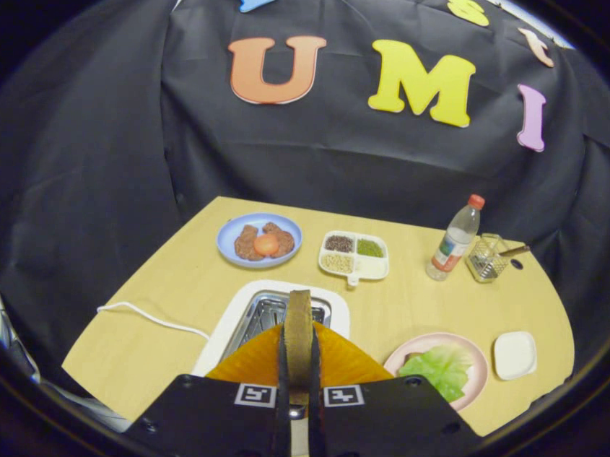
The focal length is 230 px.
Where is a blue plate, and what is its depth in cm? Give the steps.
Pixel: (229, 231)
Edge pixels: (216, 240), (301, 240)
Apparent size = 301 - 216 = 85 px
Actual size: about 20.4 cm
Distance from the camera = focal length * actual size / apparent size = 230 * 20.4 / 85 = 55.2 cm
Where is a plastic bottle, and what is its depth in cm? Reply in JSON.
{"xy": [463, 226], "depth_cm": 39.3}
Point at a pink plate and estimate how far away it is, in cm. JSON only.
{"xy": [425, 341], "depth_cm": 30.6}
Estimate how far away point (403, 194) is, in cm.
76.3
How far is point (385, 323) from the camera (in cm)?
36.8
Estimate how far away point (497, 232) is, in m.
0.765
